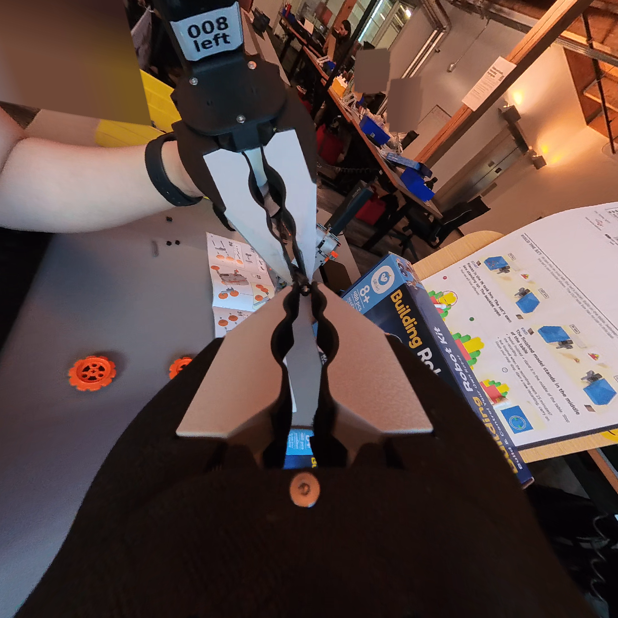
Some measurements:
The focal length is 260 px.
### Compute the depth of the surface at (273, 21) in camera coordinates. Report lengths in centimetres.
Maybe 483.3 cm.

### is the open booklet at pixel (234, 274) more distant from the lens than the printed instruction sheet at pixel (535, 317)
yes

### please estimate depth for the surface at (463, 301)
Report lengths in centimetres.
That's 43.5 cm.

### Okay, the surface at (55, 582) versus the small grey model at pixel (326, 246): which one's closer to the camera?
Pretty sure it's the surface at (55, 582).

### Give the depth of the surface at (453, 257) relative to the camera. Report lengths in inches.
18.5 in from the camera.

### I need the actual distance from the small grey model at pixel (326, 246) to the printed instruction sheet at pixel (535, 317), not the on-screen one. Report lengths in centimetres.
Looks like 37.9 cm.

